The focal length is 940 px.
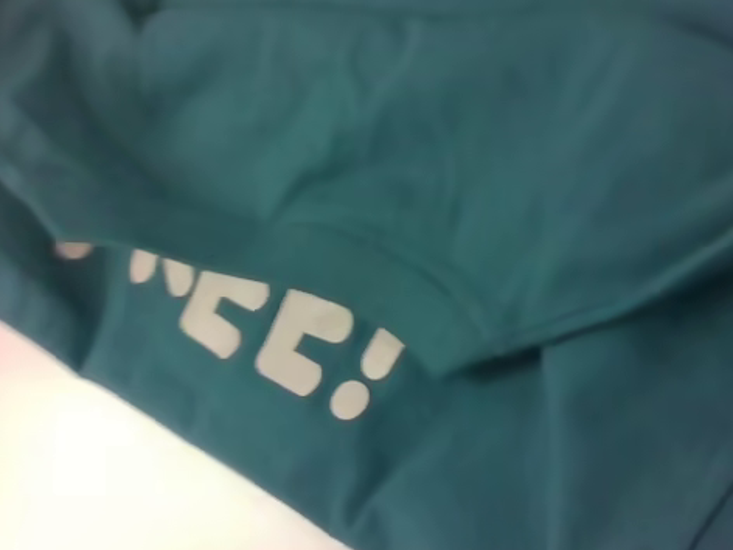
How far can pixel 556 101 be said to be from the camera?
298mm

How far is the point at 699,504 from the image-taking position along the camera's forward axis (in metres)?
0.25

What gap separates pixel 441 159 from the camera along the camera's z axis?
0.32m

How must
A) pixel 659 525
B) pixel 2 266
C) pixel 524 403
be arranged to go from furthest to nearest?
pixel 2 266 > pixel 524 403 > pixel 659 525

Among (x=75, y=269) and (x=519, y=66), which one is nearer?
(x=519, y=66)

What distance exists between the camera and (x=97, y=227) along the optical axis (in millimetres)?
355

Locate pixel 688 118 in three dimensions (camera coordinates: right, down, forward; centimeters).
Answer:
(9.2, -4.5, 27.0)

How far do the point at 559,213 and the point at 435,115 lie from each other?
59 mm

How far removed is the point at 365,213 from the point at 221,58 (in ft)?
0.31

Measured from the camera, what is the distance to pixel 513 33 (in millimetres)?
308

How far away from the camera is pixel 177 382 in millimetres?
351

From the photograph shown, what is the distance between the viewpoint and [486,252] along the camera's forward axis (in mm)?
298

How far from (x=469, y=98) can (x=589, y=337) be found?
0.298ft

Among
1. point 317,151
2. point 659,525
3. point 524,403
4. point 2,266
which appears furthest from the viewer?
point 2,266

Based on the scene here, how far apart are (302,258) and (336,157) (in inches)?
1.50

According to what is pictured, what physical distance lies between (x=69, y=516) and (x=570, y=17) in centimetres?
26.3

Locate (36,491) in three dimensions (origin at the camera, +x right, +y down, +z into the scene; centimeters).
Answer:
(-13.4, 8.8, 38.4)

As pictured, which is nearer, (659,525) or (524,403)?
(659,525)

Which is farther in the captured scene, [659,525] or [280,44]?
[280,44]

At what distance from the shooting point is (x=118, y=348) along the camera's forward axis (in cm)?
37.1

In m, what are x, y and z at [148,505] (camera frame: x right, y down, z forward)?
(-0.081, 0.086, 0.351)

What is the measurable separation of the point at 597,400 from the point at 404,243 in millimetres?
84

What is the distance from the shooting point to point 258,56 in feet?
1.18
